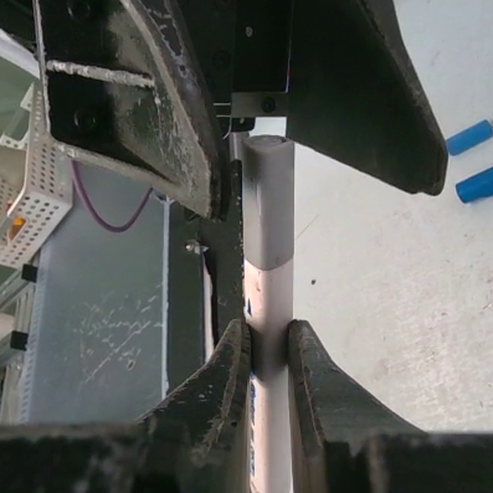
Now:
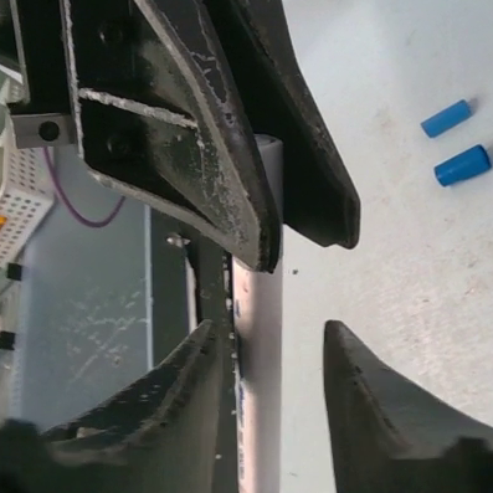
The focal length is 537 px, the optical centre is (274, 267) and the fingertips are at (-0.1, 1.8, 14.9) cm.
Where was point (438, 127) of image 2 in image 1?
[460, 145]
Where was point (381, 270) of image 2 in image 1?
[400, 282]
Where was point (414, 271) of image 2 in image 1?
[432, 284]
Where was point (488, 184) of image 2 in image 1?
out of view
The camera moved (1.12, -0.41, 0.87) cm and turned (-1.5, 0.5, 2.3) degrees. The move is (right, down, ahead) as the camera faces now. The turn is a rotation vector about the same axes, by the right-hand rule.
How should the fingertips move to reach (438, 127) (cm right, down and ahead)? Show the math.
Same point in image 1: (460, 145)
Lens distortion: small, but the point shifts too little to triangulate reliably
Depth by eye ~ 35.3 cm
Right of the camera ~ 10.9 cm
Down from the camera ~ -9.3 cm
Offset = (right, down, depth) - fingertips = (10.9, -9.3, 35.3) - (-0.1, 1.8, 14.9) = (11.0, -11.1, 20.4) cm
Is that point where the fingertips would close? no
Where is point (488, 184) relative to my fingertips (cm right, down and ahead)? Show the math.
Same point in image 1: out of view, so can't triangulate
Depth by eye ~ 32.3 cm
Right of the camera = (x - centre x) * depth / focal length = (488 - 274) * 32.3 / 537 = 12.9 cm
Down from the camera = (y - centre y) * depth / focal length = (184 - 267) * 32.3 / 537 = -5.0 cm
Offset = (right, down, depth) - fingertips = (12.9, -5.0, 32.3) - (-0.1, 1.8, 14.9) = (13.0, -6.8, 17.4) cm
Is that point where the fingertips would close? no
